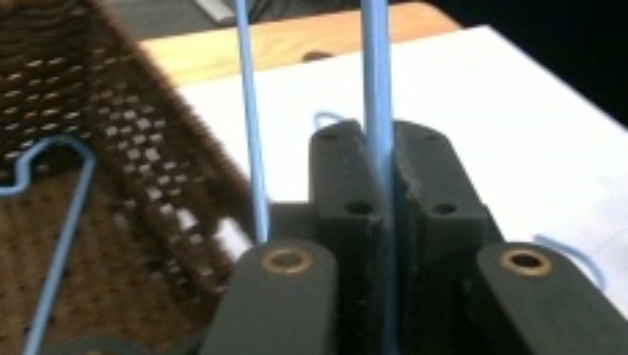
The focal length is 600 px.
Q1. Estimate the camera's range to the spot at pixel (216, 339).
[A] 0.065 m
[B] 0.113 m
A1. [A]

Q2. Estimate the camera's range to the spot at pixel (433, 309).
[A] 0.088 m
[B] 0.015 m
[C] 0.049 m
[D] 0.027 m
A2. [A]

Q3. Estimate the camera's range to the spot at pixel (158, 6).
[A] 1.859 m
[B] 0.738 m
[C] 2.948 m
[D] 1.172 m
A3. [A]

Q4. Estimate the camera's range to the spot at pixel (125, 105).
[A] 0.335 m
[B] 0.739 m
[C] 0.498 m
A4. [A]

